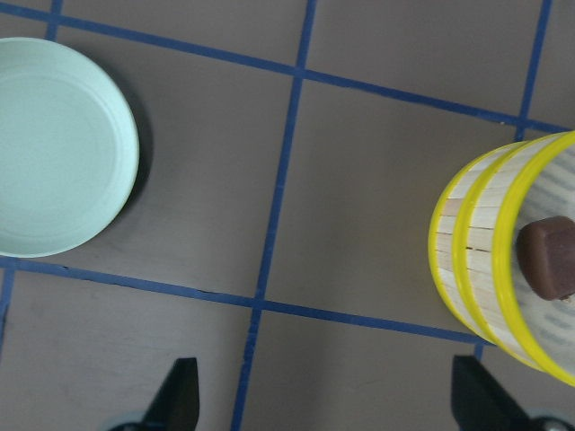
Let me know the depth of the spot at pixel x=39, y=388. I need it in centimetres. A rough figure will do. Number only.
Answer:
41
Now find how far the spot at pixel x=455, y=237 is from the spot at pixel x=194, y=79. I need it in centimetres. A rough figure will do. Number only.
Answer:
29
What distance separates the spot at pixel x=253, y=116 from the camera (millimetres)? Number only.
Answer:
420
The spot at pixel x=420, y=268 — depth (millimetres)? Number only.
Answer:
440
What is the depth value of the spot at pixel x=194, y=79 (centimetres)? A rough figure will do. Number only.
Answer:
41
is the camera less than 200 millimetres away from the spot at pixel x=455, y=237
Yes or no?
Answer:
no
